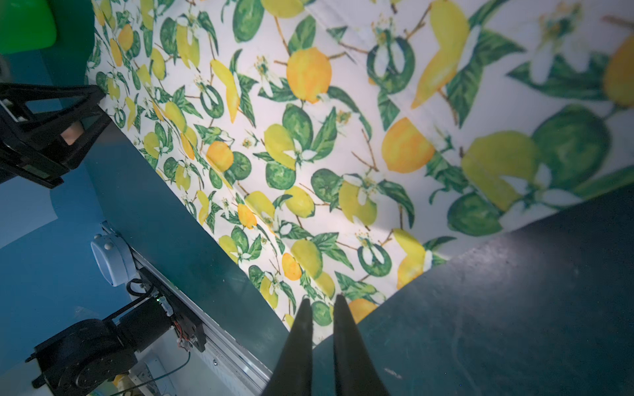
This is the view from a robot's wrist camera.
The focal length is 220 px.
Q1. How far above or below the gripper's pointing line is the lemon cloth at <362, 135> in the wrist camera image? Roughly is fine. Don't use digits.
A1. six centimetres up

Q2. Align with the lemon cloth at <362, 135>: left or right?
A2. right

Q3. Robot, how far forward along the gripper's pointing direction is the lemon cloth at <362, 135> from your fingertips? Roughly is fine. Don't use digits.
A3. four centimetres

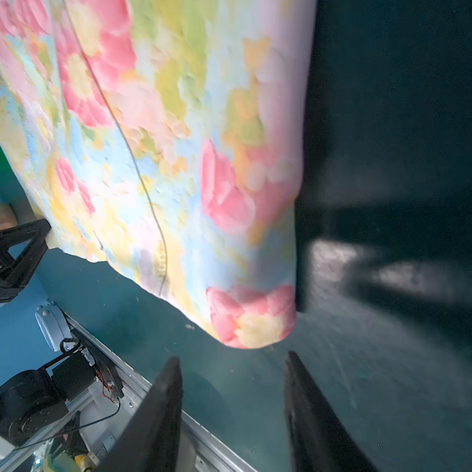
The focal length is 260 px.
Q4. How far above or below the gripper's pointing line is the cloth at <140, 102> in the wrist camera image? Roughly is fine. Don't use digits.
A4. eight centimetres up

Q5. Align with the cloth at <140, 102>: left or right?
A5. left

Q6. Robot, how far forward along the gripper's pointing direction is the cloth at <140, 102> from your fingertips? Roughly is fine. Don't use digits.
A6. six centimetres

